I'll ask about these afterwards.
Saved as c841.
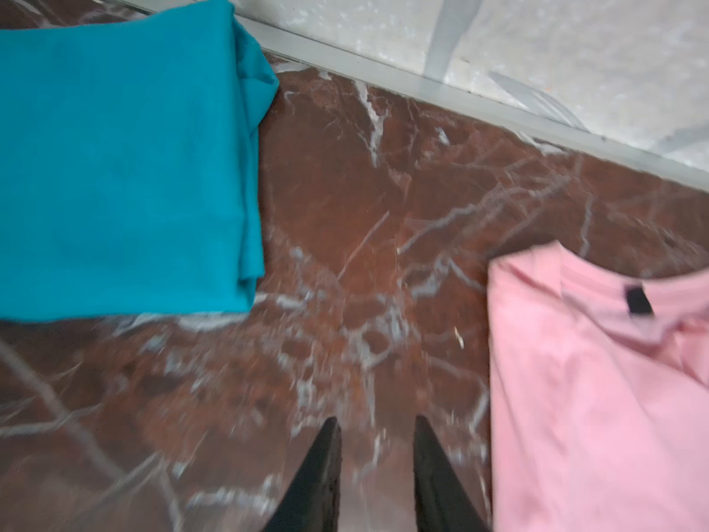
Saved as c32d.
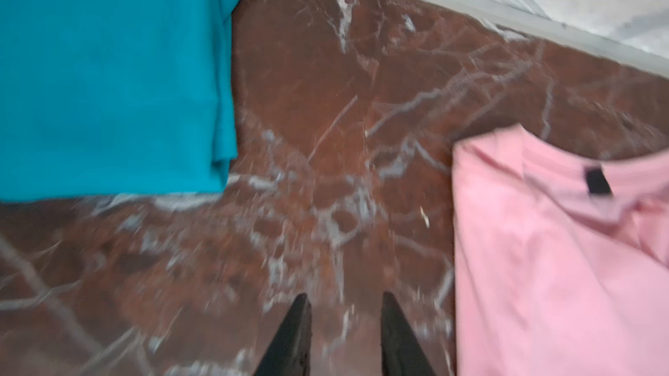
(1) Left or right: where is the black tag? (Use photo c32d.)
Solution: right
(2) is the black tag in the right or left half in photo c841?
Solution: right
